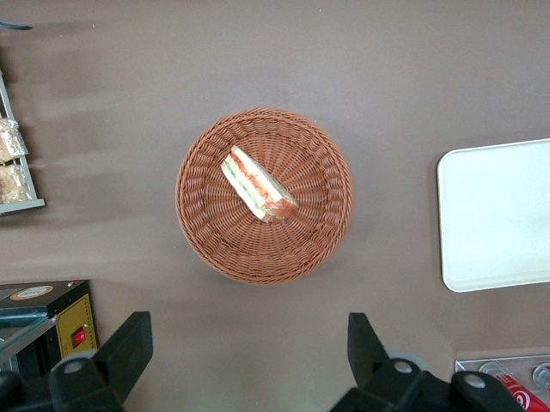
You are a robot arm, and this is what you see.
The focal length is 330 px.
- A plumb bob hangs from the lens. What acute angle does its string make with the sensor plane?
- 82°
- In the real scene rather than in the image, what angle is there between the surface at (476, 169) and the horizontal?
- 0°
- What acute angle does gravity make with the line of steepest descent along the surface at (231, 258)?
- 38°
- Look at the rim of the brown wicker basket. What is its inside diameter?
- 0.27 m
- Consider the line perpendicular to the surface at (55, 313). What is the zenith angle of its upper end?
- 89°
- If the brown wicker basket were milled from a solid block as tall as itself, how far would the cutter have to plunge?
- 0.05 m
